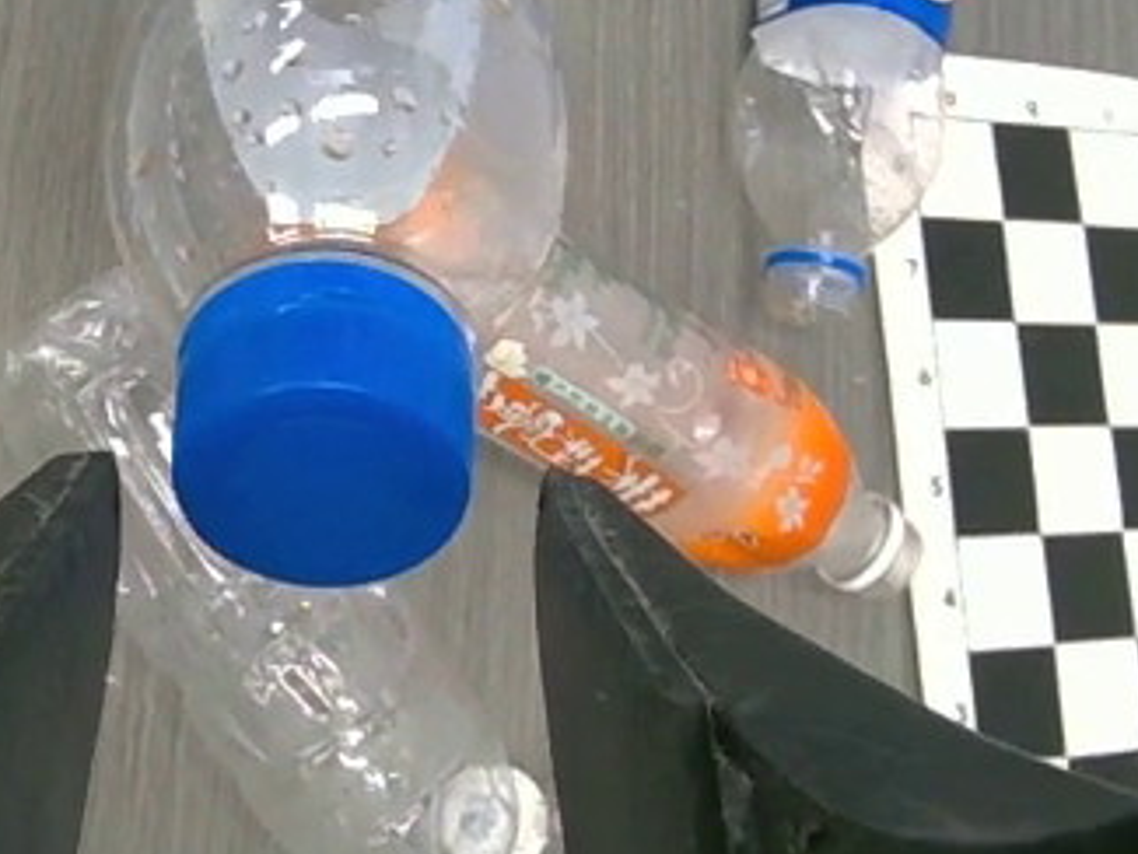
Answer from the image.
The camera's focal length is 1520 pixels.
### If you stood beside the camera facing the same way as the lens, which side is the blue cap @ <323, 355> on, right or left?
left

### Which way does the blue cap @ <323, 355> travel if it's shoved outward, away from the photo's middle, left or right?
left

